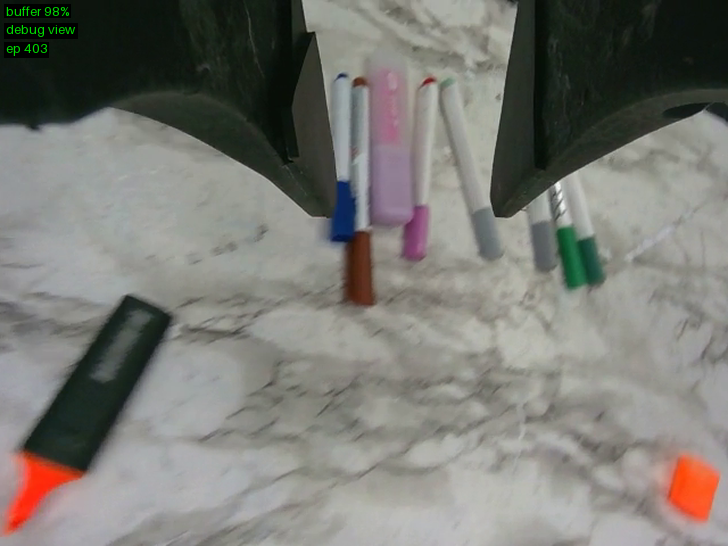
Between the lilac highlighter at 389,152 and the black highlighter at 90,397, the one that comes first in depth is the black highlighter.
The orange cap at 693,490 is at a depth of 28.6 centimeters.
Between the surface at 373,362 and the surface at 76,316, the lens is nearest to the surface at 76,316.
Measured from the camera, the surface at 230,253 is 25.6 centimeters away.
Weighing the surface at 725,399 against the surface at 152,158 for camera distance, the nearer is the surface at 152,158.
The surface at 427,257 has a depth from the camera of 28.9 centimeters.
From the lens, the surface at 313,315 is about 26.0 centimeters away.
